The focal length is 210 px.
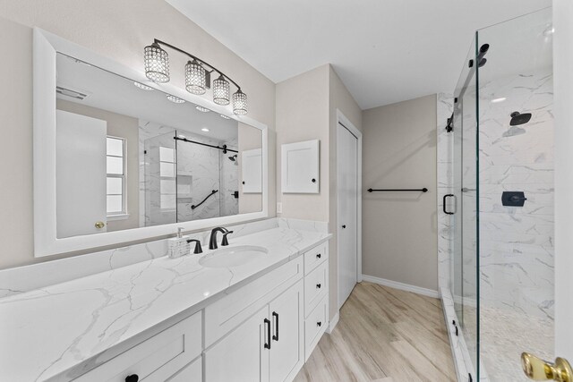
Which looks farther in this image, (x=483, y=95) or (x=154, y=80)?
(x=483, y=95)

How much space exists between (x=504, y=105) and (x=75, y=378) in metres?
2.40

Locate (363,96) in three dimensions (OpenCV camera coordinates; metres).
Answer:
(0.94, -1.15, 2.50)

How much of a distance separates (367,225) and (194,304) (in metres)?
2.62

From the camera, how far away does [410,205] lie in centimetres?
259

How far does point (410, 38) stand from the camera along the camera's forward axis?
5.11 ft

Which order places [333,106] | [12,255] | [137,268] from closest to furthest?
1. [12,255]
2. [137,268]
3. [333,106]

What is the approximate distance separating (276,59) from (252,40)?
10.6 inches

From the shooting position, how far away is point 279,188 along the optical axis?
210 cm

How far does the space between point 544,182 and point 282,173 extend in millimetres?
1774

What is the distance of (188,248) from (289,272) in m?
0.62

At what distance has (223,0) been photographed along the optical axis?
124cm

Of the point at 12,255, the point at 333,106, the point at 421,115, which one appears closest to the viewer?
the point at 12,255

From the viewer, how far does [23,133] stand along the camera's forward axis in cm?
77

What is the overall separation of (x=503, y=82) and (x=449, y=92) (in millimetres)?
1194

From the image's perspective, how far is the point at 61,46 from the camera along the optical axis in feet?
2.79

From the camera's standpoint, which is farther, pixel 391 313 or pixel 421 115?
pixel 421 115

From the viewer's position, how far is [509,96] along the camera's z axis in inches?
54.5

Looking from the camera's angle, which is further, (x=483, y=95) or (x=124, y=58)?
(x=483, y=95)

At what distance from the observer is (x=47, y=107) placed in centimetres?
82

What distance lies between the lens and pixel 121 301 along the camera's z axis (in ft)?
2.29

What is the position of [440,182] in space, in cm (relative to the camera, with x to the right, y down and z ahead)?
(182, -11, 243)

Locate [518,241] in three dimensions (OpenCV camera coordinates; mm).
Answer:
(1651, 356, 1464)
